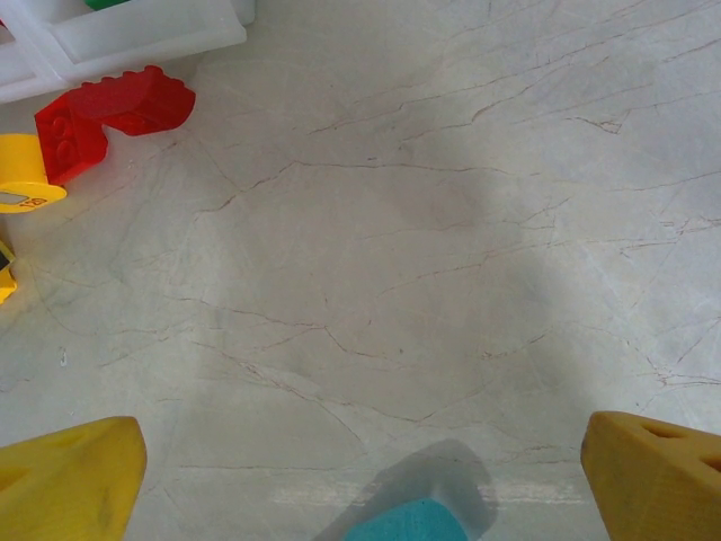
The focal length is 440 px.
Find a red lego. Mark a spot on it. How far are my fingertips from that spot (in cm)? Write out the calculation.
Where the fingertips would meet: at (362, 438), depth: about 9.3 cm
Red lego: at (143, 102), depth: about 23.0 cm
Ahead = object depth - fingertip depth = 23.0 - 9.3 = 13.7 cm
Right of the fingertips: about -11.2 cm
Down from the fingertips: about -12.4 cm
Straight-line distance = sqrt(ahead^2 + right^2 + down^2) = sqrt(13.7^2 + (-11.2)^2 + (-12.4)^2) = 21.6 cm
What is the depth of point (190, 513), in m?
0.24
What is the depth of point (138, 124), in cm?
25.3
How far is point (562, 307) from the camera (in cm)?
18.1
